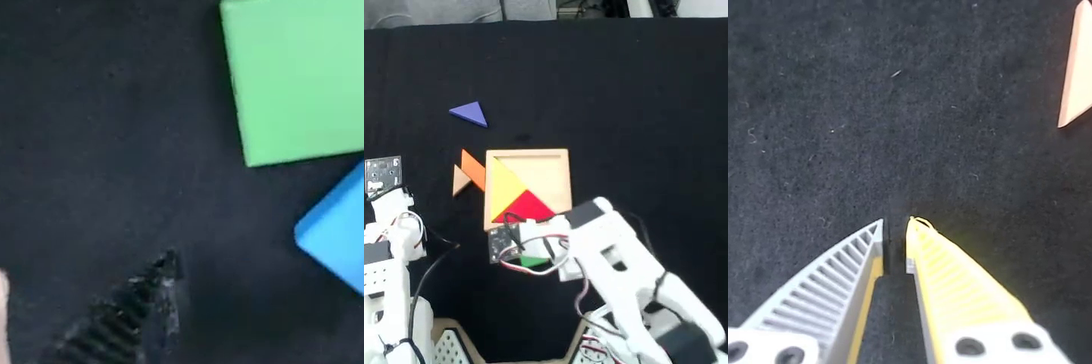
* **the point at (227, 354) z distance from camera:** 0.16 metres
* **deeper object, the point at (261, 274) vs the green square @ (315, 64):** the point at (261, 274)
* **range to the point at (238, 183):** 0.13 metres
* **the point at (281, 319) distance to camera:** 0.15 metres
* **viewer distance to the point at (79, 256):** 0.14 metres
